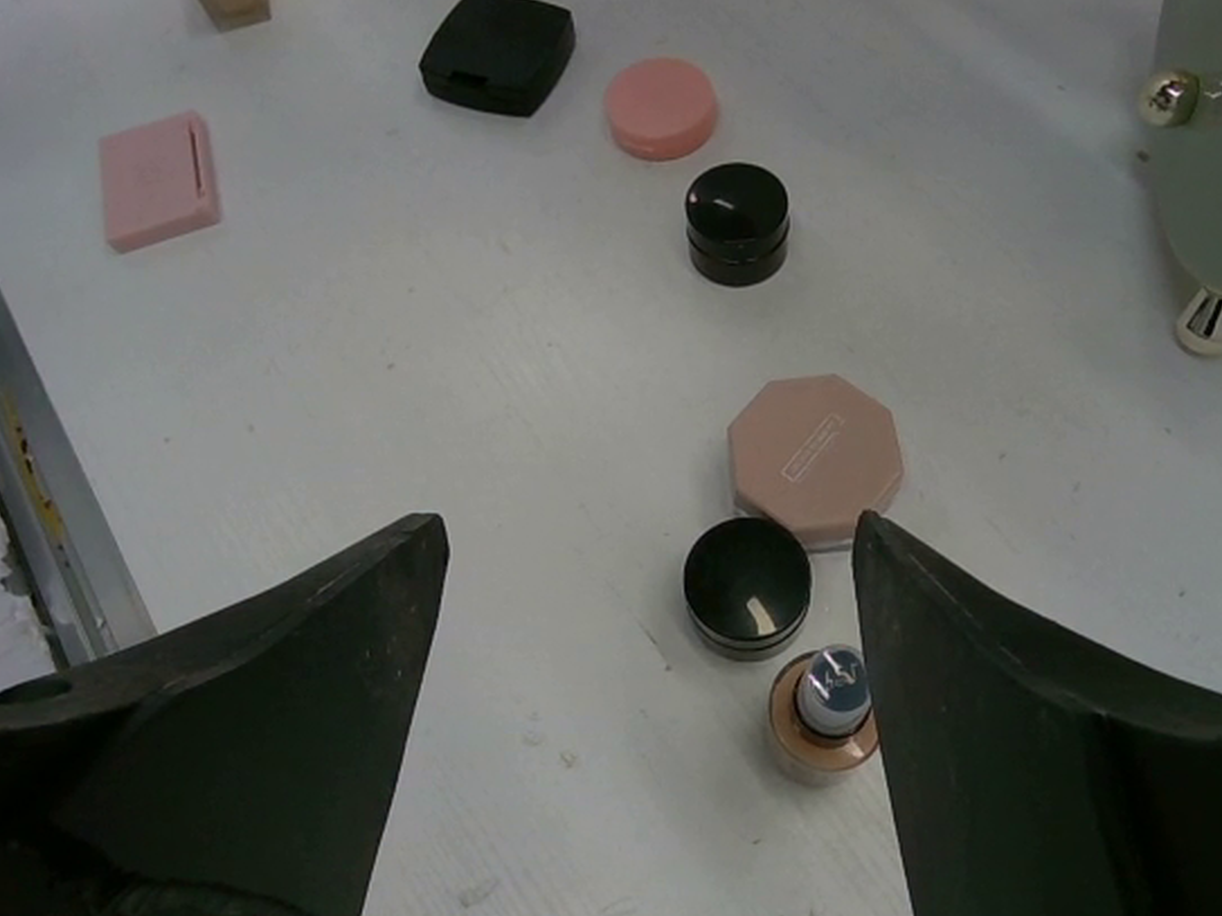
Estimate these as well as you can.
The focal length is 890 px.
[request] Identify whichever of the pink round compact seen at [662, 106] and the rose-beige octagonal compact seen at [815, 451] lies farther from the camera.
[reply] The pink round compact
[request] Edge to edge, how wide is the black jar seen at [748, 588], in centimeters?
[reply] ~4.5 centimeters
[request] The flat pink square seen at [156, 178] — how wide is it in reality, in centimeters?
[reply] ~5.7 centimeters
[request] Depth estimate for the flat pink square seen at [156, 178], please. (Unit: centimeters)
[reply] ~44.5 centimeters
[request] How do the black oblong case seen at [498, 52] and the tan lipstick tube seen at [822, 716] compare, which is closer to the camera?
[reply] The tan lipstick tube
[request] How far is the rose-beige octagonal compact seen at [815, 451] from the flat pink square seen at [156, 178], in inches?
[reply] ~14.4 inches
